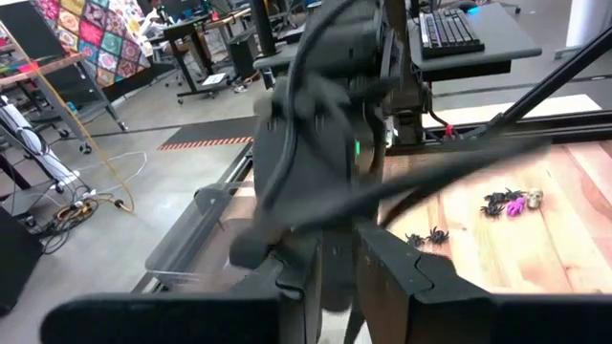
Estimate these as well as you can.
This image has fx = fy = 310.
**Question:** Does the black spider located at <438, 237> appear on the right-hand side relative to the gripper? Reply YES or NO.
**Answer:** YES

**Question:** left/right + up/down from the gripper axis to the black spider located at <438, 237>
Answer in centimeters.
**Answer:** You'd move 17.6 centimeters right and 18.1 centimeters down.

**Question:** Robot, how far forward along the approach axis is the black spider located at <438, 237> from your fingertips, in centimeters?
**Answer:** 29.1 centimeters along the approach axis.

